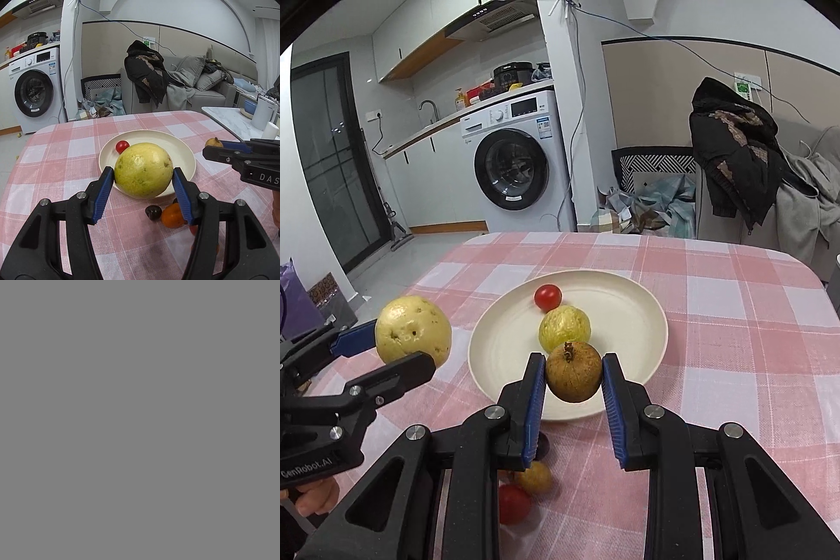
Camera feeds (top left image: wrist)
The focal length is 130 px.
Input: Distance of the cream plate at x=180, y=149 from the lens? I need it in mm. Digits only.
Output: 343
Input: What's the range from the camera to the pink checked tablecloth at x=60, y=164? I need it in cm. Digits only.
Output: 29.8
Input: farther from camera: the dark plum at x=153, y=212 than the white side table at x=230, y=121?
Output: no
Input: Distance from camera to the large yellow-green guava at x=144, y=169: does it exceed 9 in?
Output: no
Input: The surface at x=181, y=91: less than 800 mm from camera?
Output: no
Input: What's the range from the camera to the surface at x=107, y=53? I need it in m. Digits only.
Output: 1.836
